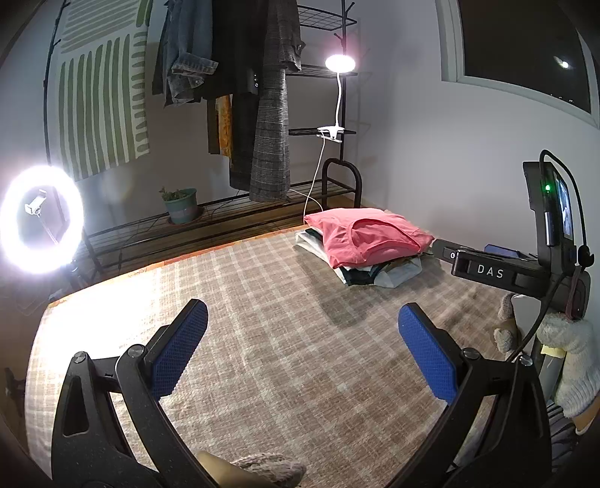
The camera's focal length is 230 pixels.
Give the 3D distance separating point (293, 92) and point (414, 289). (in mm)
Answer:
1462 millimetres
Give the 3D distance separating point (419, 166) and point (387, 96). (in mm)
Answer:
492 millimetres
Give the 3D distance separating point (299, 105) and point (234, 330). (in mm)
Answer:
1517 millimetres
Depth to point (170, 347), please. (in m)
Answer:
0.070 metres
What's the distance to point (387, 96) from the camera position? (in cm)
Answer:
117.2 centimetres
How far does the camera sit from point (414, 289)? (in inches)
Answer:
16.5 inches
